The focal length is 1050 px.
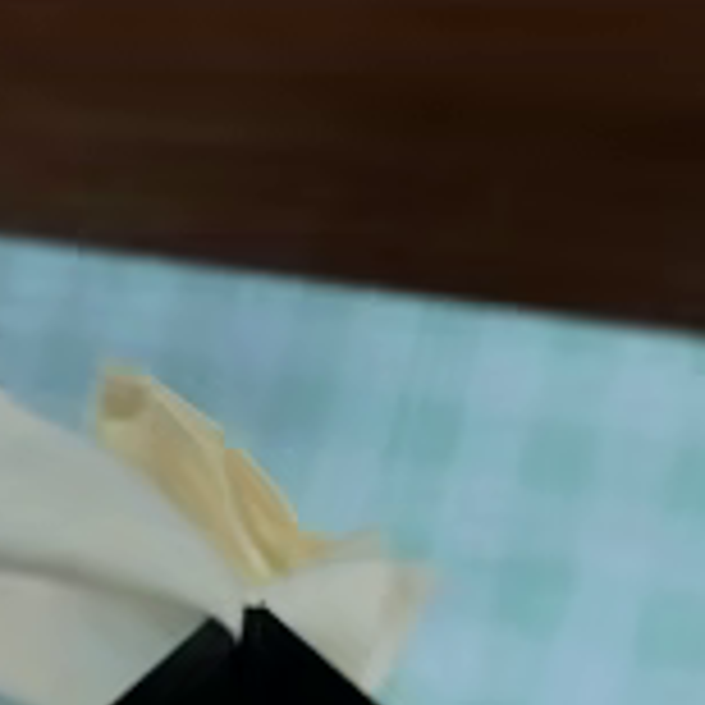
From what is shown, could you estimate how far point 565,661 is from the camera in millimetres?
566

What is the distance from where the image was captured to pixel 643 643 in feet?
1.855

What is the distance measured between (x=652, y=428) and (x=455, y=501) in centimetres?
11.4

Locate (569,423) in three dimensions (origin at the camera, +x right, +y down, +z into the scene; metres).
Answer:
(0.121, 0.040, 0.606)

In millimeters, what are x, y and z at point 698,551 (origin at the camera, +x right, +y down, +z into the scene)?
(182, 106, 576)

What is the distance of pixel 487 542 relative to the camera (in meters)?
0.590

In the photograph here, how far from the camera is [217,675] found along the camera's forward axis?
158 mm

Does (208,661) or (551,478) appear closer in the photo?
(208,661)

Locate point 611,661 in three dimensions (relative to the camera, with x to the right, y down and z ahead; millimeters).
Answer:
(136, 164, 564)

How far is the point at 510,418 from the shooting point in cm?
61.0

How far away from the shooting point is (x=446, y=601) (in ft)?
1.896

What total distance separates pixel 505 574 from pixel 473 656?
49mm

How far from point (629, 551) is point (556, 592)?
0.045m

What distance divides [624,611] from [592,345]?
0.150 m

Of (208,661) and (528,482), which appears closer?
(208,661)

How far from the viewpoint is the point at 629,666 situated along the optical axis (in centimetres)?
56.3

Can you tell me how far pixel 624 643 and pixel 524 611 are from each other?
0.053 metres

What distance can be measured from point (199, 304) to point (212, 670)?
1.646 feet

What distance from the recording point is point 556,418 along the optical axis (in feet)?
1.994

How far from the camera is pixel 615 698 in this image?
55.8cm
